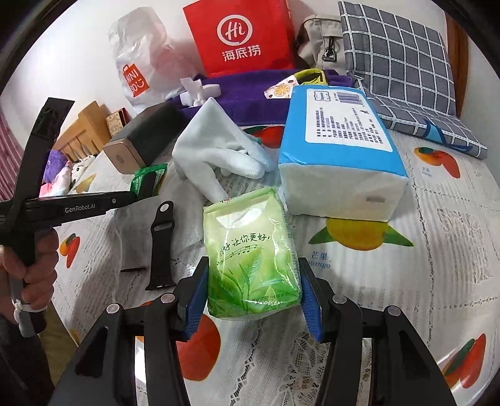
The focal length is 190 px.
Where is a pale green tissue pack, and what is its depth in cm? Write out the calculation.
Location: (250, 250)
Opposite edges: (208, 258), (294, 249)
Size in pixels = √((294 - 208)² + (258 - 249)²) = 86 px
True size ≈ 4.8 cm
Distance = focal length · true size / size in pixels = 190 · 4.8 / 86 = 10.6 cm
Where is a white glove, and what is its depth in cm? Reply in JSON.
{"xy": [216, 146], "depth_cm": 19.3}
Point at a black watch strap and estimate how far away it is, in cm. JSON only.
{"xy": [161, 247], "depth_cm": 15.6}
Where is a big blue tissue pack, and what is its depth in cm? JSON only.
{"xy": [337, 150], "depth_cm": 11.1}
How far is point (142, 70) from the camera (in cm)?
32.1
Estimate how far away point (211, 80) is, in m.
0.40
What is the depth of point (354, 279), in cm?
11.4
